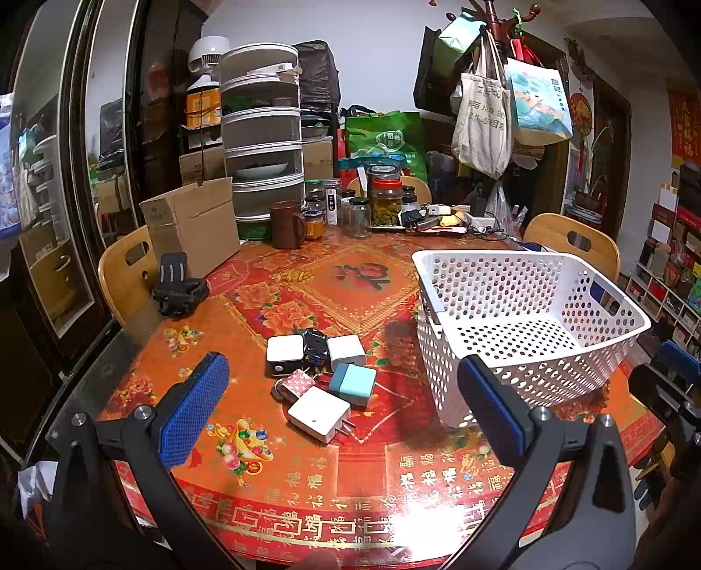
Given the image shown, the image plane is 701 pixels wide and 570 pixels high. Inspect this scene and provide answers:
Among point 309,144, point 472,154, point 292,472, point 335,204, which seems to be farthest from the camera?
point 309,144

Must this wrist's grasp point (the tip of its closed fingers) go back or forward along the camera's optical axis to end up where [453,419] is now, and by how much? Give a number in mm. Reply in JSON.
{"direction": "forward", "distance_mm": 92}

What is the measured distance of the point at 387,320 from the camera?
423 mm

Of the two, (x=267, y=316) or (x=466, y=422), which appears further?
(x=267, y=316)

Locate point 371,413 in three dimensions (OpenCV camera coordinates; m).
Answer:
(0.032, 0.153, 0.274)

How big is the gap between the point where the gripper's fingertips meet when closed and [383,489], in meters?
0.178

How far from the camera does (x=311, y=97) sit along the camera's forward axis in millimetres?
1016

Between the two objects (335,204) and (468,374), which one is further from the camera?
(335,204)

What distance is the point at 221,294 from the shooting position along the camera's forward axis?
0.505 metres

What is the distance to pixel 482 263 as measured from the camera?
0.348 m

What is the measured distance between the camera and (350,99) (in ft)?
4.286

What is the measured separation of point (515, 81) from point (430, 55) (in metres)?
0.355

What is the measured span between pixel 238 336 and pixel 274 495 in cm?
25.6

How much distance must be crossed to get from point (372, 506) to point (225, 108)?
894 millimetres

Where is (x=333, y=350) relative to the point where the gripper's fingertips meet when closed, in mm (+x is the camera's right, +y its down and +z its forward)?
(-11, 57, 199)

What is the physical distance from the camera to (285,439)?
24.3 centimetres

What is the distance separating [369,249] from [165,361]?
52.9 cm

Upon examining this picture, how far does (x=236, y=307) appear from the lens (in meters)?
0.464

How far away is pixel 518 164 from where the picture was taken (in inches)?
35.74

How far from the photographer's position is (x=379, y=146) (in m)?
1.171

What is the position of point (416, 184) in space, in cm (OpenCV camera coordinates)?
(34.5, -43.0, 117.3)

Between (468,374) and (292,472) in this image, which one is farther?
(292,472)

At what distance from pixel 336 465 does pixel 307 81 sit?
131.5 centimetres

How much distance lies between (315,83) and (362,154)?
0.413 m

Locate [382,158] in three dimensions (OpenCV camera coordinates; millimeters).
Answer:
(186, -558, 1180)

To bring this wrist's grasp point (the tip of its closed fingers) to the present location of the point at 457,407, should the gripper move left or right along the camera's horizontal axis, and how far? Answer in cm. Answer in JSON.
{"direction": "right", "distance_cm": 10.5}

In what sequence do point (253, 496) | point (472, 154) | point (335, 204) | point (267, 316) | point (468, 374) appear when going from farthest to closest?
point (472, 154), point (335, 204), point (267, 316), point (253, 496), point (468, 374)
